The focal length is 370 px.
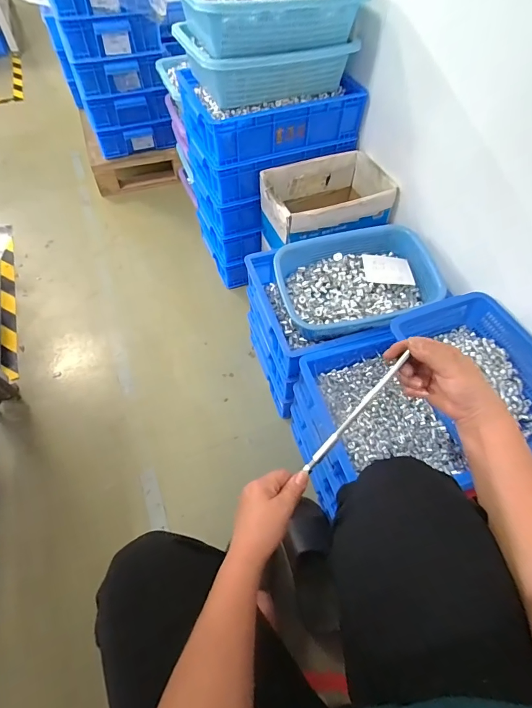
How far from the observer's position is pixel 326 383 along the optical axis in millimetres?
768

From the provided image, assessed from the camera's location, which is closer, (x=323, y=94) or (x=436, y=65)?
(x=436, y=65)

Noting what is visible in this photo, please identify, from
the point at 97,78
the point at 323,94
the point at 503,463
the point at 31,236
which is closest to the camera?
the point at 503,463

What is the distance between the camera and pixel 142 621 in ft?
1.384

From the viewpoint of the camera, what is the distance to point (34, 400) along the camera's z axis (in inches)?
39.78

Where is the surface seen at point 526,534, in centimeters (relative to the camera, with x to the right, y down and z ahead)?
(26.8, 18.6, 38.3)

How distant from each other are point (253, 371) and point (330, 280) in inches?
13.93

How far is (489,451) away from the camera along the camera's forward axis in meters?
0.422

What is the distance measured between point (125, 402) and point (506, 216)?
0.946 m

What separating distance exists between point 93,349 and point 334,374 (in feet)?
2.420

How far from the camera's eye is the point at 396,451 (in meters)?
0.684

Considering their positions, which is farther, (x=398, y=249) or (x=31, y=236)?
(x=31, y=236)

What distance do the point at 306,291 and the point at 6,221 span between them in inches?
50.59

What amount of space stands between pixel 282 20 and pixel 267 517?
94.3cm

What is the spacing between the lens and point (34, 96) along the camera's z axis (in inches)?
79.63

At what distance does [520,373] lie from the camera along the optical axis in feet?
2.280

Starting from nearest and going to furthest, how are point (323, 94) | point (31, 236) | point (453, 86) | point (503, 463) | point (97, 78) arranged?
point (503, 463), point (453, 86), point (323, 94), point (97, 78), point (31, 236)

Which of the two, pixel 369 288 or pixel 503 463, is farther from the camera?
pixel 369 288

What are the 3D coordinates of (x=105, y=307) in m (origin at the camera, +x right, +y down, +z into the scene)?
(-0.520, -0.151, 1.208)

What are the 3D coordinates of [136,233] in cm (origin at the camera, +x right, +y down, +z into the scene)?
(-48.0, -44.8, 138.2)

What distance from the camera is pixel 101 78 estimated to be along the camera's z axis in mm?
1260

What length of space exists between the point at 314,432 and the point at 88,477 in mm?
560

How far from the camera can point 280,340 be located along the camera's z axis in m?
0.756
